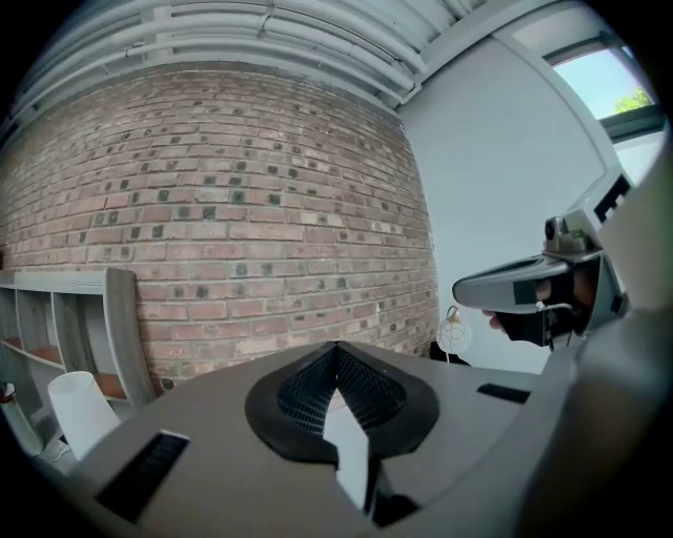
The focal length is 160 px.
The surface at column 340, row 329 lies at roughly 55.1 centimeters from the camera.
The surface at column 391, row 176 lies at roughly 77.8 centimeters from the camera.
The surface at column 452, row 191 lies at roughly 77.8 centimeters from the camera.
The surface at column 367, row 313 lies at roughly 61.4 centimeters from the camera.
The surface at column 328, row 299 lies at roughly 54.0 centimeters from the camera.
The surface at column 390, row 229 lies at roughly 72.1 centimeters from the camera.
